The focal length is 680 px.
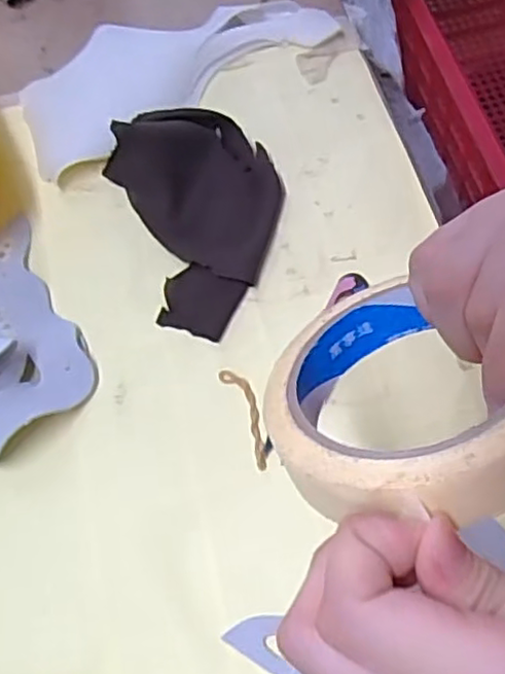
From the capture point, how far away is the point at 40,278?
1.262 ft

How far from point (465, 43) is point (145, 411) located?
0.834 m

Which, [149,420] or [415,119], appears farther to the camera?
[415,119]

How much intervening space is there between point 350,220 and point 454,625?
261mm

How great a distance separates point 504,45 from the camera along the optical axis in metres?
0.923

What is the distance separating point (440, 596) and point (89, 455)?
21.5cm

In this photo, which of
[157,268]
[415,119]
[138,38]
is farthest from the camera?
[415,119]

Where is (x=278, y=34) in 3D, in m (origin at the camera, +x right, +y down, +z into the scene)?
(0.020, -0.193, 0.438)

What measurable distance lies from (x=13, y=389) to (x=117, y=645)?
4.98 inches

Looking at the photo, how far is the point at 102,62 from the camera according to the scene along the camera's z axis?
44.3 cm

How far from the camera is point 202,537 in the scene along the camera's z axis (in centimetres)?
31.4

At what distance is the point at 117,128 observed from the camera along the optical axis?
15.00 inches

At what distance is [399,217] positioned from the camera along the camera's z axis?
0.365m

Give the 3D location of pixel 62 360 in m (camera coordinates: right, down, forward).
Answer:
(-0.088, 0.012, 0.353)

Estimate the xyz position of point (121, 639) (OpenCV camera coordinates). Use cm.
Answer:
(-5.2, 12.8, 30.2)

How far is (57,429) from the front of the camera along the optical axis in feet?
1.125

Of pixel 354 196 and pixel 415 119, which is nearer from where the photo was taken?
pixel 354 196

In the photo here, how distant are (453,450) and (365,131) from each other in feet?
0.908

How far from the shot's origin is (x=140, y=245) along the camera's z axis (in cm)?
38.4

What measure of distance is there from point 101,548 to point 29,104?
0.890 ft

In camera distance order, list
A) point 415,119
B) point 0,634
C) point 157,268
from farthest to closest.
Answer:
1. point 415,119
2. point 157,268
3. point 0,634

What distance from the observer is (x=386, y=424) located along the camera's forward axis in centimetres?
31.7

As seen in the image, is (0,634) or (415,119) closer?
(0,634)
